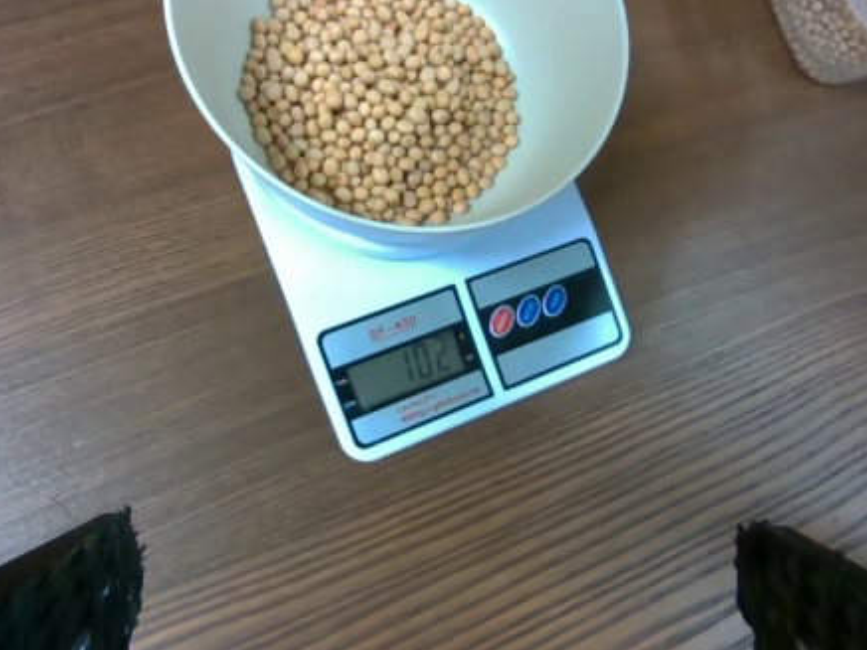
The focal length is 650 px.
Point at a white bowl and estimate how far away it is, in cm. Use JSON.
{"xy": [553, 8], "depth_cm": 27.7}
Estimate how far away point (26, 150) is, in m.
0.292
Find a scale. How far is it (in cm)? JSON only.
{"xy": [450, 332], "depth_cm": 30.0}
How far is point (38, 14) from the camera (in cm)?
30.3
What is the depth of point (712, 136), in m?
0.370
